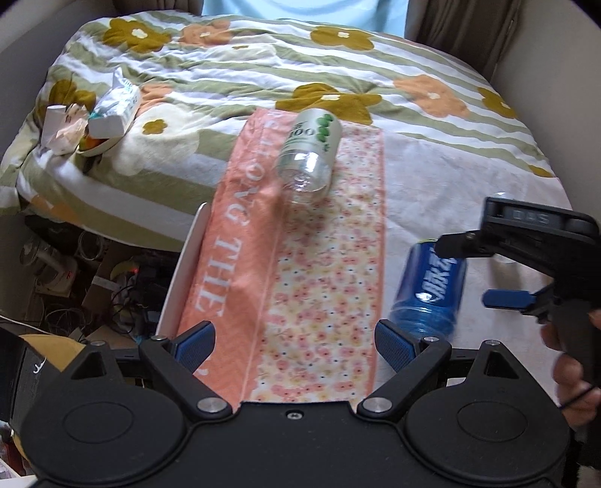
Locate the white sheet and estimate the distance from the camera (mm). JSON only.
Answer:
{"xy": [450, 180], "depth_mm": 343}

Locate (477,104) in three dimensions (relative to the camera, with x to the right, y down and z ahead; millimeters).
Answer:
(679, -583, 758)

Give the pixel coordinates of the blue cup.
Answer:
(428, 288)

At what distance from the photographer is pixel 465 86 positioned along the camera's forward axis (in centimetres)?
81.8

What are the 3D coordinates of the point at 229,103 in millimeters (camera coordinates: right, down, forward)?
(-180, -432, 666)

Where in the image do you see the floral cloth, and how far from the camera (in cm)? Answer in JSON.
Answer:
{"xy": [323, 300], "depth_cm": 26.6}

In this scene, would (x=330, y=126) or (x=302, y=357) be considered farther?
(x=330, y=126)

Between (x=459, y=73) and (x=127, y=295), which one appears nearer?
(x=127, y=295)

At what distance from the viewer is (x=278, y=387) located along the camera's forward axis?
229mm

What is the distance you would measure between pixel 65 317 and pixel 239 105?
1.075 m

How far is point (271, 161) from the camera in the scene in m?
0.323

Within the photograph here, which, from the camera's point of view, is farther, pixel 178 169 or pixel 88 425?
pixel 178 169

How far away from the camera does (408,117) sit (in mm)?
668

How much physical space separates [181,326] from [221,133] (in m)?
0.502

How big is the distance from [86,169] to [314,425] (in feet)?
2.631

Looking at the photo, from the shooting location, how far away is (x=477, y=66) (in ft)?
3.287

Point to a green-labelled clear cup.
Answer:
(310, 149)

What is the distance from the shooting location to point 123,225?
0.585 meters

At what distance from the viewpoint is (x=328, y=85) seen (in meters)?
0.721

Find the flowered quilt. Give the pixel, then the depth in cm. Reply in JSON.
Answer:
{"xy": [263, 64], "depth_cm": 76.0}

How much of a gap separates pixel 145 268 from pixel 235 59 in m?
0.758

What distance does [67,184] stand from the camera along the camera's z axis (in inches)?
21.66
